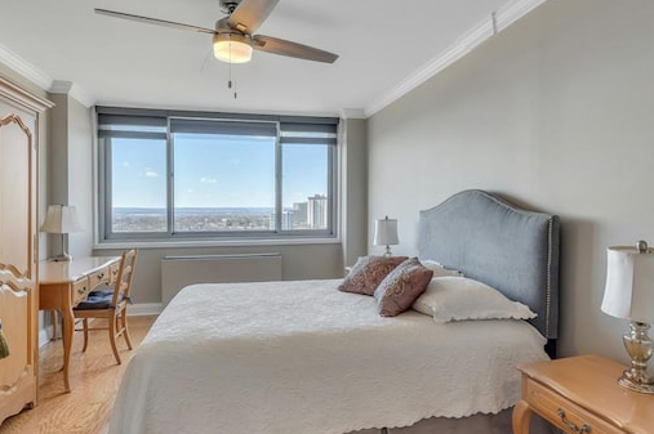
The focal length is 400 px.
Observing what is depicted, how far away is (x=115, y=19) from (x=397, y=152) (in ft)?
8.96

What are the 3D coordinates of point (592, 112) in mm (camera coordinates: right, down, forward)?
(1315, -515, 2012)

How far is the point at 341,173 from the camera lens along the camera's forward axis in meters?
5.38

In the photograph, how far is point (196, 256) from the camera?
492 centimetres

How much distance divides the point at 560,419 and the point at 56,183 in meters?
4.51

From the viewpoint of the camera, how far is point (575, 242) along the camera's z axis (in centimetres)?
210

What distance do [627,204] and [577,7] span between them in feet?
3.48

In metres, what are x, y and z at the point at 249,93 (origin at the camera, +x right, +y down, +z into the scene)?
(-0.84, -1.33, 4.33)

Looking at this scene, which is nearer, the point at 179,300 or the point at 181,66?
the point at 179,300

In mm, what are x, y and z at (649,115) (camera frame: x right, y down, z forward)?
(1381, -434, 1743)

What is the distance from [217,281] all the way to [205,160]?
159cm

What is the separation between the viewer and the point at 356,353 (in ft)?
6.13

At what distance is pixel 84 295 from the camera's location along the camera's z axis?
121 inches

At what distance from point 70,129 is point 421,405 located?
4170 millimetres

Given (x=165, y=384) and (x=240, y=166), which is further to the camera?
(x=240, y=166)

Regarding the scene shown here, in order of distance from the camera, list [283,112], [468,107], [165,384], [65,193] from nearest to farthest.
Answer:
[165,384], [468,107], [65,193], [283,112]

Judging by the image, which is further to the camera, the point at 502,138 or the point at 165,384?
the point at 502,138

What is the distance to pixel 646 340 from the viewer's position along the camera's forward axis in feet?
4.76

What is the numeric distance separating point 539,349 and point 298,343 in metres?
1.24

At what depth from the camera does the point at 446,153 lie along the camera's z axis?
3296mm

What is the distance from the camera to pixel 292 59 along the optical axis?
3.35 meters

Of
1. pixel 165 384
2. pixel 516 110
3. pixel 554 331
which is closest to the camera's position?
pixel 165 384

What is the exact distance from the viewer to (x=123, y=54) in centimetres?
325
